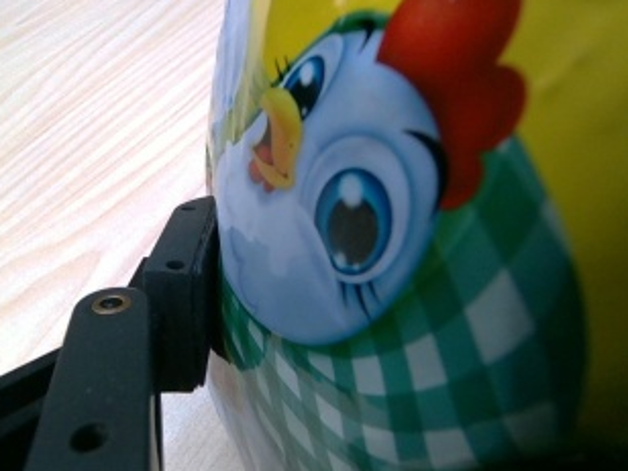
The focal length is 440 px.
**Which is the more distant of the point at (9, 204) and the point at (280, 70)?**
point at (9, 204)

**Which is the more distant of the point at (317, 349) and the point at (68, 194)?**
point at (68, 194)

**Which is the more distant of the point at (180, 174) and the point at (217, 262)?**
point at (180, 174)

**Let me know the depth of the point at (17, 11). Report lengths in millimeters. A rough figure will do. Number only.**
282

